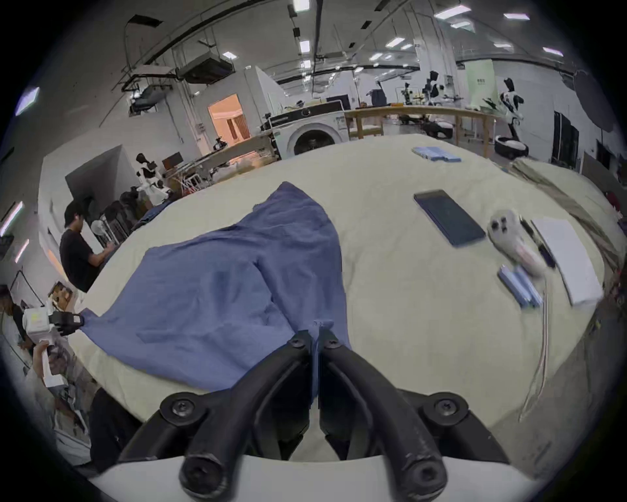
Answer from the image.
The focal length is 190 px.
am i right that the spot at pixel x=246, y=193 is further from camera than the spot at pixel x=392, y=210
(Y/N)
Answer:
Y.
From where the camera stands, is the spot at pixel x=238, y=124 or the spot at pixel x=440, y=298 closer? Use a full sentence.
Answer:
The spot at pixel x=238, y=124 and the spot at pixel x=440, y=298 differ in depth, and the closer of them is the spot at pixel x=440, y=298.
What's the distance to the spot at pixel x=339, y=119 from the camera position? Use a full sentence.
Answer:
The distance from the camera to the spot at pixel x=339, y=119 is 48.4 inches.
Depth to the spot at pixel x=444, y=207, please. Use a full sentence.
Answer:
In this image, the depth of the spot at pixel x=444, y=207 is roughly 12.0 inches.
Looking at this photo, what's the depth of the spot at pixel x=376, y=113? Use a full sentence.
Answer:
The spot at pixel x=376, y=113 sits 47.0 inches from the camera.
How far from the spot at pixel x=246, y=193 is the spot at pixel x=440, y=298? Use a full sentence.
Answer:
Measured in 3D, the distance from the spot at pixel x=440, y=298 to the spot at pixel x=246, y=193 is 26.4 inches.
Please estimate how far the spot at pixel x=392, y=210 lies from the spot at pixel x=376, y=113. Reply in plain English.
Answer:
Straight-line distance, the spot at pixel x=392, y=210 to the spot at pixel x=376, y=113: 55.1 inches.
